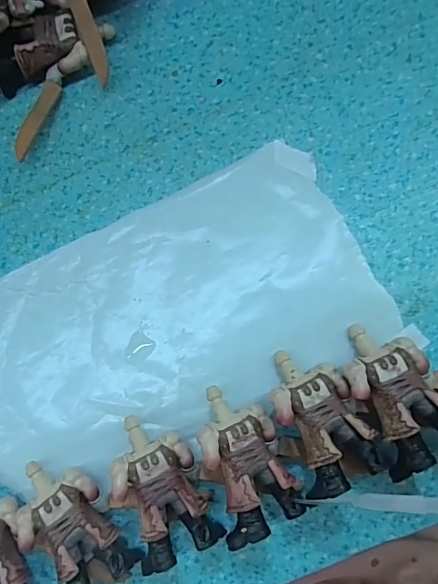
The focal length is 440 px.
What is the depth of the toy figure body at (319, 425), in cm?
18.6
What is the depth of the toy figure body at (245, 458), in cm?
18.6
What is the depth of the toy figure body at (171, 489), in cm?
19.1
